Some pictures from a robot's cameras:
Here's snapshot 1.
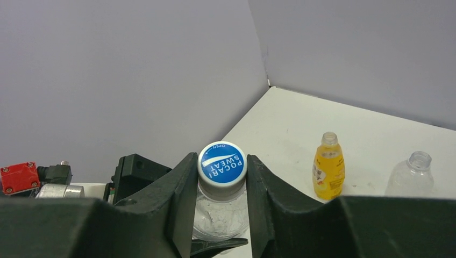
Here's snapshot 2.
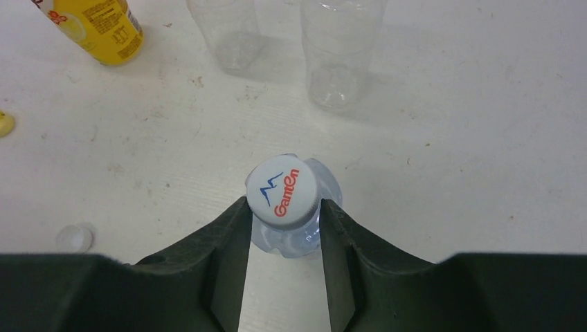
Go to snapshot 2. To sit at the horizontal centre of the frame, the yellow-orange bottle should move right.
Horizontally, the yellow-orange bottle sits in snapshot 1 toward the right.
